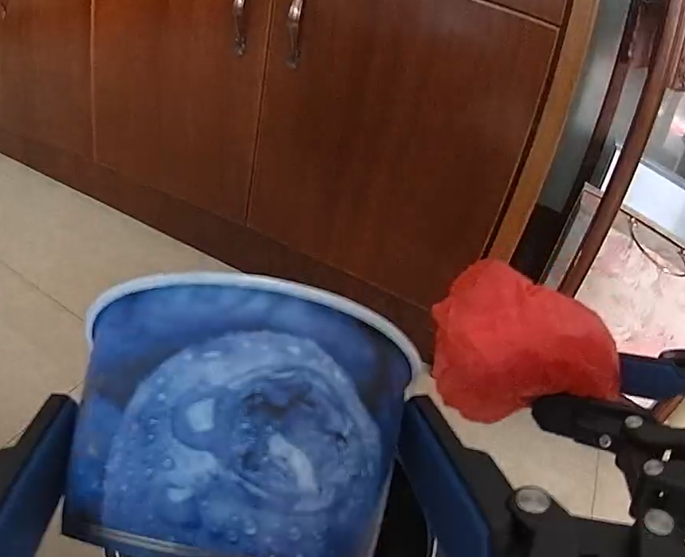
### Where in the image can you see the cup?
(241, 414)

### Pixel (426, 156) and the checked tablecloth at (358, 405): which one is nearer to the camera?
not in this picture

